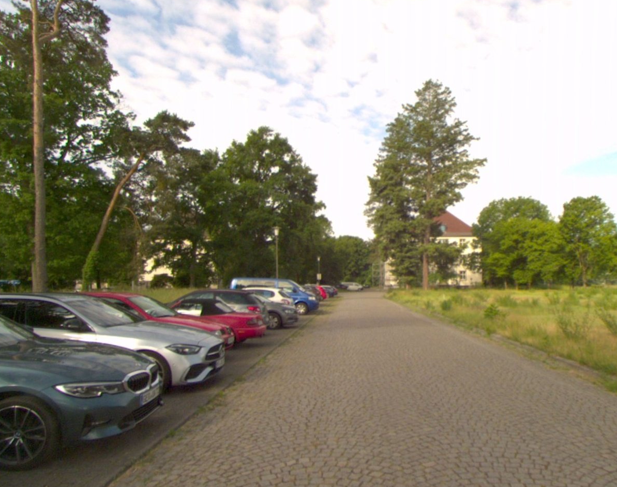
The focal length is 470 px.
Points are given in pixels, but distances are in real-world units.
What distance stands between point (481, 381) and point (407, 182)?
62.7 m

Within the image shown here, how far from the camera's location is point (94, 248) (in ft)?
161

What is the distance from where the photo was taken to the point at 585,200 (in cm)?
5151

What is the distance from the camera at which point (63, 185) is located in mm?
49933

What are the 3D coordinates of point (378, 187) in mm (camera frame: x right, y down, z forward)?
(10422, -7744, 66305)

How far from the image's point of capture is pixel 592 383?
7.10 metres

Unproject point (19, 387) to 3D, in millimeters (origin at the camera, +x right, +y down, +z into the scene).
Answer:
(-2416, 1260, 4364)

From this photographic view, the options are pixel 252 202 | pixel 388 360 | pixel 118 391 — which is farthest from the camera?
pixel 252 202

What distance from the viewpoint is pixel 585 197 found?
52606mm

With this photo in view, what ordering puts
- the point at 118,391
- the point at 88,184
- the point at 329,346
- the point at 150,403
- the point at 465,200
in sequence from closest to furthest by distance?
the point at 118,391
the point at 150,403
the point at 329,346
the point at 88,184
the point at 465,200

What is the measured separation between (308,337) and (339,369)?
6.37 meters

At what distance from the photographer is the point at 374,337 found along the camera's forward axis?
45.5ft

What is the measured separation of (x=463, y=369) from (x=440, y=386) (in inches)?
64.2

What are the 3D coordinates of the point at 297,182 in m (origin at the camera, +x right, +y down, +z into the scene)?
(-0.93, -9.65, 77.89)

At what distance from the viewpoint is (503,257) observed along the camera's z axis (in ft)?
227

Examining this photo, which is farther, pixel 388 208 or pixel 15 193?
pixel 388 208

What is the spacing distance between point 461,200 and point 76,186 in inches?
1713

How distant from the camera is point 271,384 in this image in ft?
26.6

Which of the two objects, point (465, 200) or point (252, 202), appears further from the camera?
point (252, 202)

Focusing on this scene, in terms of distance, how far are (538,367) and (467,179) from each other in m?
54.7

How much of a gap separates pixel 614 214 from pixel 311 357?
53.9 metres

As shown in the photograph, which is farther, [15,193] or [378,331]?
[15,193]

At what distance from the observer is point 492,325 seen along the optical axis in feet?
48.1
